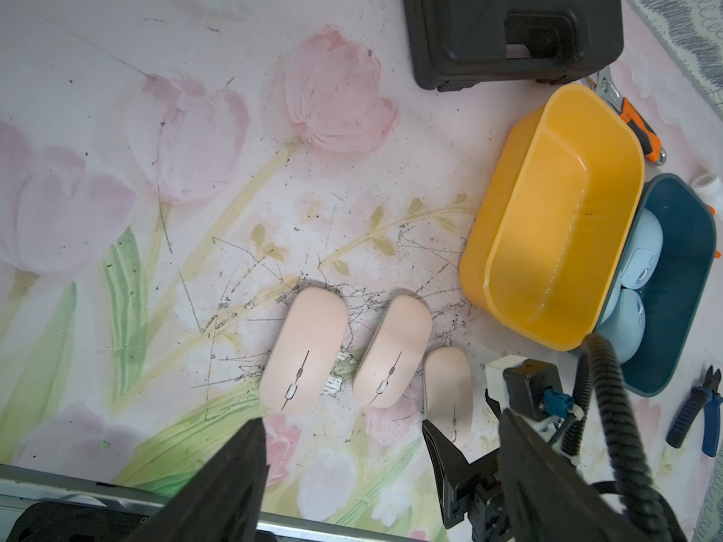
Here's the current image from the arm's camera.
Tell me the along-axis distance from the gripper's tips to the yellow bin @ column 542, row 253.
(a) 0.42 m
(b) 0.29 m
(c) 0.62 m
(d) 0.92 m
(b)

Measure the sideways offset of the yellow bin from the jaws.
(a) 0.20 m left
(b) 0.20 m right
(b)

